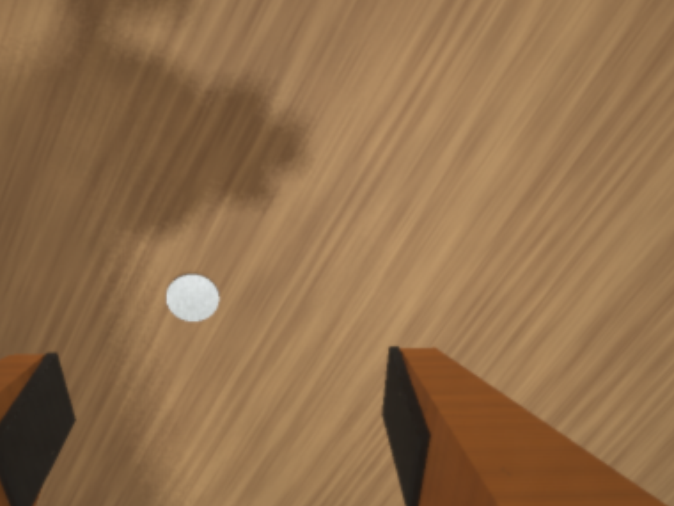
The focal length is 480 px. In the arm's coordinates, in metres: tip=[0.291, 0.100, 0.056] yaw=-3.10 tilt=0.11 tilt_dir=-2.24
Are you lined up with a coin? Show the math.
Coin: pixel (192, 297)
Going straight down, the gripper lands at: (235, 191)
Error right in the picture ≈ -0.022 m
Error up in the picture ≈ -0.049 m
Picture right, in the arm's axes = (cos(yaw), sin(yaw)) = (cos(-3.10), sin(-3.10)) = (-0.999, -0.042)
Picture up, in the arm's axes = (-sin(yaw), cos(yaw)) = (0.042, -0.999)
Move = error right × picture right + error up × picture up = -0.022 × (-0.999, -0.042) + (-0.049) × (0.042, -0.999) = (0.020, 0.050) m
Goal = tip + move = (0.291, 0.100) + (0.020, 0.050) = (0.311, 0.150) m
Length of the move = √(0.020² + 0.050²) = 0.054 m
Lined up (within 0.02 m)? 0.054 ≥ 0.02, so no
